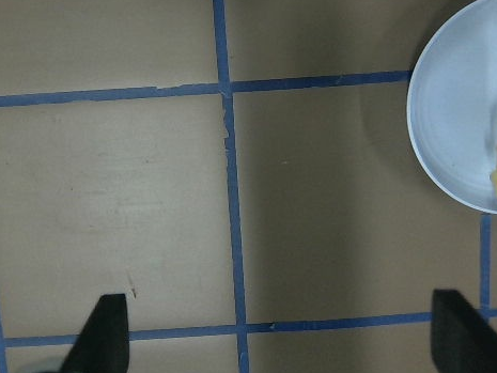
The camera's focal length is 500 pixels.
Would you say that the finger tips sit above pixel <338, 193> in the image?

No.

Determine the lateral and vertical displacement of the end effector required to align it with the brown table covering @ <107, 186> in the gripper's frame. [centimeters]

Go 13.8cm to the left and 3.7cm down.

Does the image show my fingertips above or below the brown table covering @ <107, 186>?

In the image, the fingertips are below the brown table covering @ <107, 186>.

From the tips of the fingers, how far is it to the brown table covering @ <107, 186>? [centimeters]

Around 33.8cm to the brown table covering @ <107, 186>.

